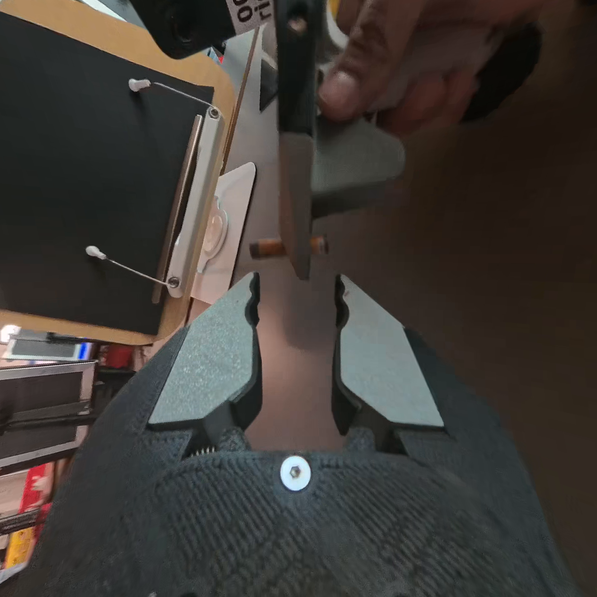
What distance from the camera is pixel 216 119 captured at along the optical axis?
0.273m

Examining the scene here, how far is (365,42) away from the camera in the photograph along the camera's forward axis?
102 mm

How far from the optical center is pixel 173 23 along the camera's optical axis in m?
0.138

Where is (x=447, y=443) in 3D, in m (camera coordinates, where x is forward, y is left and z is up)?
(0.058, -0.035, -0.034)

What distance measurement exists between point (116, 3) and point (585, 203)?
0.949 metres

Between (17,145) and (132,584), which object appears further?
(17,145)

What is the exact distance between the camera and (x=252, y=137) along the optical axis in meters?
0.402

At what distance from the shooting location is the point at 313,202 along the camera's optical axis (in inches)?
5.74

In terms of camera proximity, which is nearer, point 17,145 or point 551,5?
point 551,5

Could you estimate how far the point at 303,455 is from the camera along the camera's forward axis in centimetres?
5.3

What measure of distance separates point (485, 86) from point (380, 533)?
193mm

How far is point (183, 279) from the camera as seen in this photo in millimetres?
270

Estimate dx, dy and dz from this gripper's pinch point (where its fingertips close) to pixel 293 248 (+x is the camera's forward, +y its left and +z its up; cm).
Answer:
(-2.7, 0.2, 1.0)

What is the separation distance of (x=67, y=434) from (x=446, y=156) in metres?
0.932

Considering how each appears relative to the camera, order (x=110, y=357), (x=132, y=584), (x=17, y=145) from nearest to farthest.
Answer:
(x=132, y=584)
(x=17, y=145)
(x=110, y=357)

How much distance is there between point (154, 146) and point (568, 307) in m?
0.369

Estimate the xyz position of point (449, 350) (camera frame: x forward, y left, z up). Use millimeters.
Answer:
(153, -92, -32)

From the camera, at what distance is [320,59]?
11.7cm

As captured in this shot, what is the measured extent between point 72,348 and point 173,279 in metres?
1.950

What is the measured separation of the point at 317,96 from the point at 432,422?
5.24 inches

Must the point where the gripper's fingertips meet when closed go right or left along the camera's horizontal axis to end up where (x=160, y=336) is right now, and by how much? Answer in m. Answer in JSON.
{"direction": "left", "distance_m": 0.154}

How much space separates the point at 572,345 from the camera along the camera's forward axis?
0.384 feet

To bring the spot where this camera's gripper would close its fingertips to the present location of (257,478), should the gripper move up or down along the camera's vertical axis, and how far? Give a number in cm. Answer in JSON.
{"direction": "down", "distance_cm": 5.0}

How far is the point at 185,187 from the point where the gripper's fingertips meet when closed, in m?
0.209

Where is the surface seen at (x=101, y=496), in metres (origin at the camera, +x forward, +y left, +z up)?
(0.050, 0.039, -0.039)

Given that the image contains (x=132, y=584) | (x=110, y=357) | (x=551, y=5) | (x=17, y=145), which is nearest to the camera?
(x=132, y=584)
